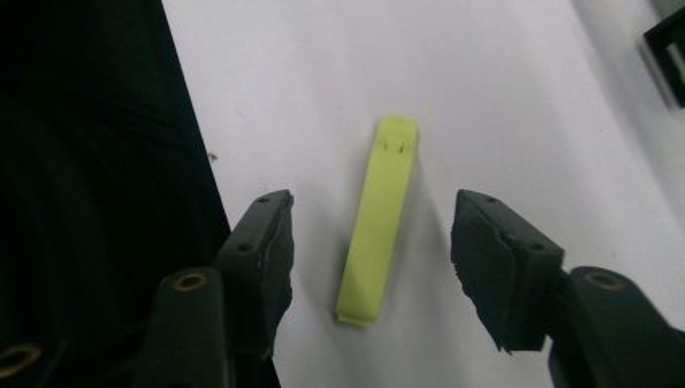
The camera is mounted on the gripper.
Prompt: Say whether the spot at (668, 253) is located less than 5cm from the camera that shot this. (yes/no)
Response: No

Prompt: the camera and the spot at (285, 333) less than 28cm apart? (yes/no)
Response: Yes

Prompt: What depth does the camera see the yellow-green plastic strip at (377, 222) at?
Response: About 10.9cm

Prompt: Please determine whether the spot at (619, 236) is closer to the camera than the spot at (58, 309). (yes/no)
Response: Yes

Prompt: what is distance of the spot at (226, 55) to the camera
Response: About 12.7cm

